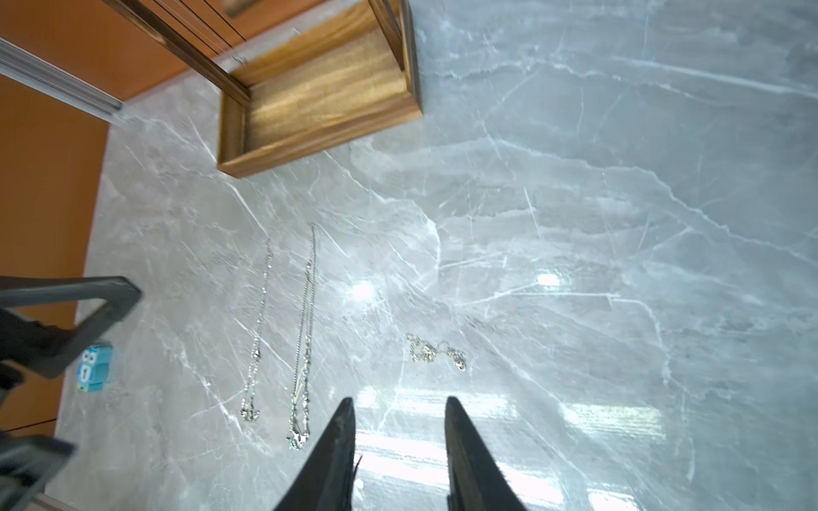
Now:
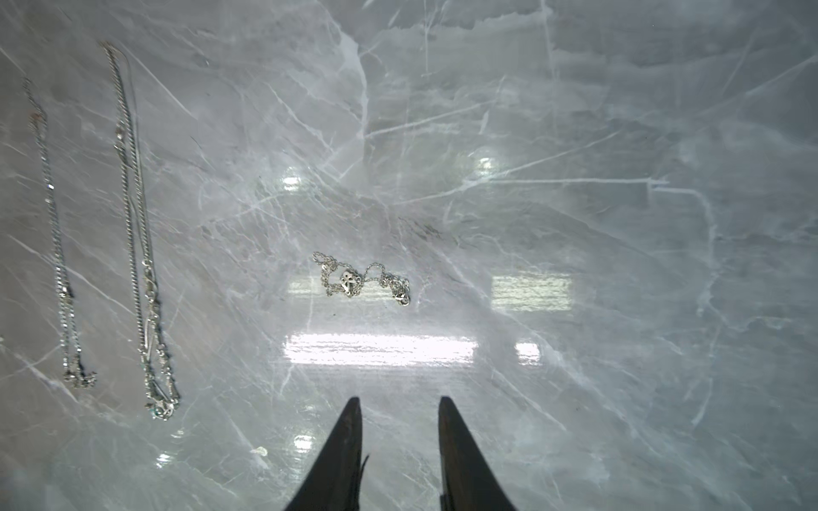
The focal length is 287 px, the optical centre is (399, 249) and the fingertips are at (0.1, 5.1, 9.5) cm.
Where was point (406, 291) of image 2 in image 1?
[462, 360]
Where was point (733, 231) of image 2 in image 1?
[671, 326]
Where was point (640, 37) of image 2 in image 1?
[585, 220]
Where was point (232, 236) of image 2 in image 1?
[359, 322]
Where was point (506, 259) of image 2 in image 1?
[526, 341]
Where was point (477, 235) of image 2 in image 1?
[506, 325]
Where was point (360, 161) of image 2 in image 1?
[435, 281]
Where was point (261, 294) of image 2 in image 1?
[372, 359]
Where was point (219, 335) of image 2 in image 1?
[342, 387]
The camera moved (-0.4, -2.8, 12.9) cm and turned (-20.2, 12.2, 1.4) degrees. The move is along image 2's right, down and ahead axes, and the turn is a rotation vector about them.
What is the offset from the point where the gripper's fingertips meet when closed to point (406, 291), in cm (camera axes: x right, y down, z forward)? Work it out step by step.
Match in image 1: (462, 360)
Lens distortion: small, but non-square pixels can throw off triangulation
Estimated depth ≈ 17.7 cm
Right of the camera ≈ 0.4 cm
Down from the camera ≈ 2.4 cm
From the fingertips = (right, down, depth) - fingertips = (0.4, 2.4, 17.7) - (0.1, 5.1, 9.5) = (0.3, -2.7, 8.2) cm
Between the fingers? no
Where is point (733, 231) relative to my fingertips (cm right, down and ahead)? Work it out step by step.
Match in image 1: (671, 326)
Lens distortion: small
Corrected for the turn = (671, 326) rotated by (20.2, -12.2, -1.4) degrees = (569, 214)
Parallax in x = 569 - 733 = -164 px
Pixels from centre = 569 - 399 = 170 px
Depth = (focal length * move right - pixels from centre * move ahead) / parallax = (287 * (-0.4) - 170 * 12.9) / (-164) = (-114.8 - 2193) / (-164) = -2307.8 / (-164) = 14.1 cm
Right of the camera = (x - centre x) * depth / focal length = (733 - 399) * 14.1 / 287 = 16.4 cm
Down from the camera = (y - centre y) * depth / focal length = (231 - 249) * 14.1 / 287 = -0.9 cm
From the fingertips = (right, down, depth) - fingertips = (16.4, -0.9, 14.1) - (0.1, 5.1, 9.5) = (16.3, -6.0, 4.6) cm
Between the fingers? no
